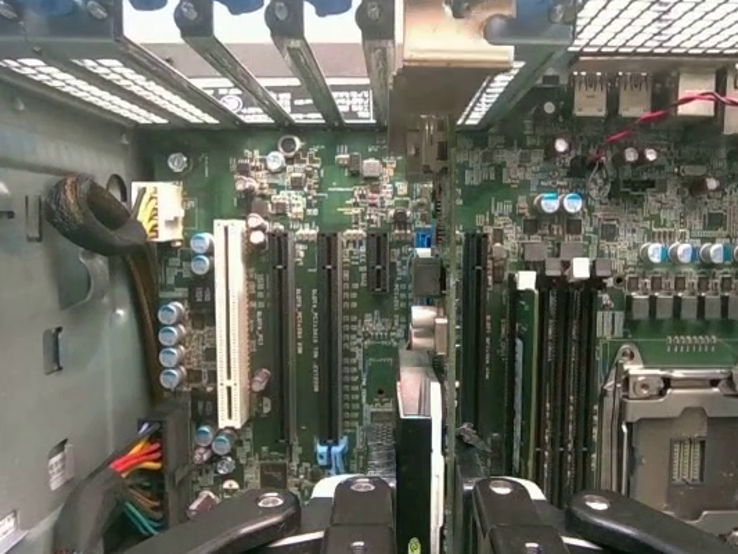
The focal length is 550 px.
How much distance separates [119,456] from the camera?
8.03 inches

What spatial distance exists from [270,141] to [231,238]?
0.045 m

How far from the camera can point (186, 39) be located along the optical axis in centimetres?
12.5

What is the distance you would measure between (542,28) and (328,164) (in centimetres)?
12.6

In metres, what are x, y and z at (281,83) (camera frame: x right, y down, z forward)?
(-0.027, -0.059, 0.167)

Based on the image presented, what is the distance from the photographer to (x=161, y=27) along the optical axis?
0.413 ft

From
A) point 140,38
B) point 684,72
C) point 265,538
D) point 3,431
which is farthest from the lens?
point 684,72

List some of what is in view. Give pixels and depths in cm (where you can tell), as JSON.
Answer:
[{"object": "gpu", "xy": [417, 454]}, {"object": "motherboard", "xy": [647, 213], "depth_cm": 22.5}]

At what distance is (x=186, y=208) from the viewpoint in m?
0.235

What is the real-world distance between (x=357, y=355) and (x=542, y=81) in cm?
13.3

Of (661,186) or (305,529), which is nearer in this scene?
(305,529)

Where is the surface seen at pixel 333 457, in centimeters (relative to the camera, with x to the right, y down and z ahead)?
(-1.5, 7.6, 23.1)

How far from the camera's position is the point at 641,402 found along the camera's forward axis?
22.6 cm

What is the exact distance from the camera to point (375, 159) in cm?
22.9

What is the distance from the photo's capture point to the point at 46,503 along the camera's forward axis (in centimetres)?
17.9

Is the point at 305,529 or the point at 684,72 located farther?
the point at 684,72

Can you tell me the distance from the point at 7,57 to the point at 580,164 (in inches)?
7.53

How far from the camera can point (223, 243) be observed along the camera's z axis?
0.223 meters
